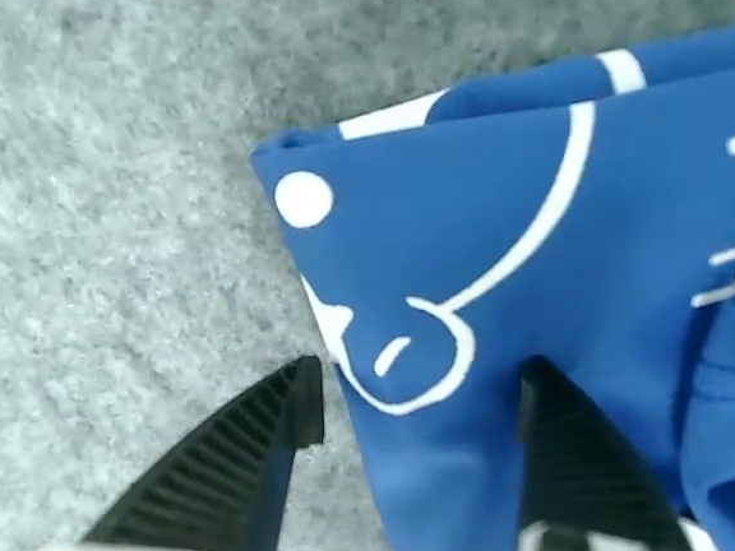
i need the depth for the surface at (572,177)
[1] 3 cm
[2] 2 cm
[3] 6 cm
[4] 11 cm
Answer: [4]
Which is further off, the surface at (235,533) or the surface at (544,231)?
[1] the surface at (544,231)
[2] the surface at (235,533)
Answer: [1]
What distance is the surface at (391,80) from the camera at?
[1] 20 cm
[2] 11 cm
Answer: [2]
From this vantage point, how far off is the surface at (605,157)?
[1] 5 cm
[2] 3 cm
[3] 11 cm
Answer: [3]
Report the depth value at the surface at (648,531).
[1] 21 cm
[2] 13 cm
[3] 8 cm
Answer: [3]
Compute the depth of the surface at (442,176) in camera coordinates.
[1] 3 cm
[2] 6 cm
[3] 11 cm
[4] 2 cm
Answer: [3]
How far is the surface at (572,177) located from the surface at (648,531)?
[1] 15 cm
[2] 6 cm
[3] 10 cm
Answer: [2]
